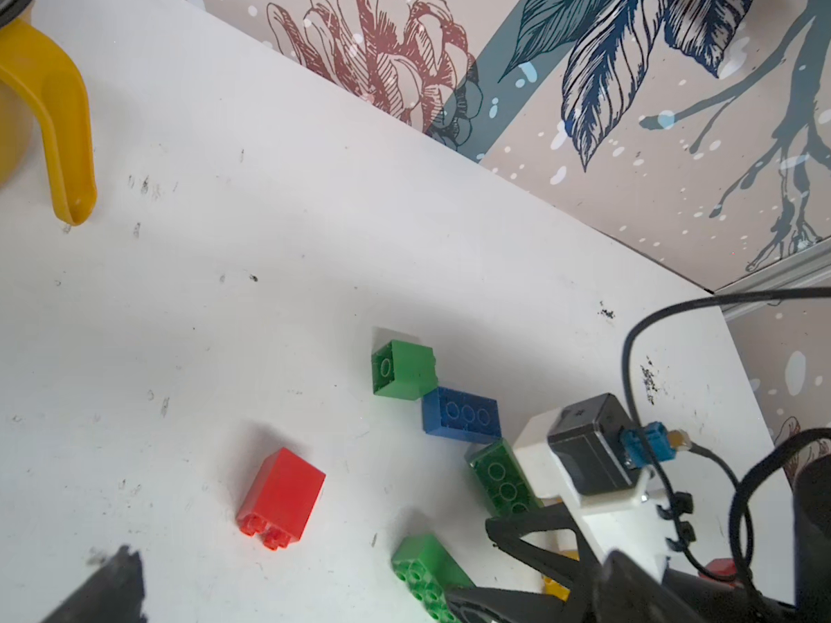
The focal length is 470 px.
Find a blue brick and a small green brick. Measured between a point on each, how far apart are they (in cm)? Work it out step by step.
Blue brick: at (459, 414), depth ≈ 37.0 cm
Small green brick: at (403, 363), depth ≈ 34.7 cm
Offset across the image ≈ 6.2 cm
Depth offset = 37.0 - 34.7 = 2.3 cm
Straight-line distance = √(offset across the image² + depth offset²) = √(6.2² + 2.3²) = 6.6 cm
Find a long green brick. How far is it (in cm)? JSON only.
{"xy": [496, 466], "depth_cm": 36.8}
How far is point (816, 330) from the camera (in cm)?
72.3
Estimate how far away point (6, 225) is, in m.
0.28
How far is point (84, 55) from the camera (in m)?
0.36
